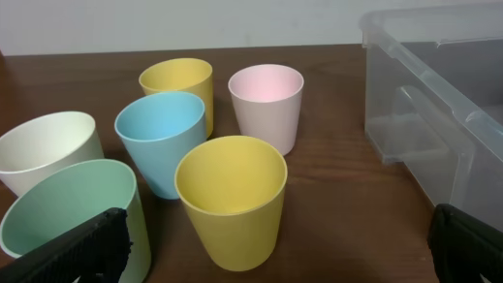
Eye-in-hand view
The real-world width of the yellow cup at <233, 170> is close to 0.068 meters.
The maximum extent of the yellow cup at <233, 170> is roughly 0.098 meters.
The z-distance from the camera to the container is 0.167 meters.
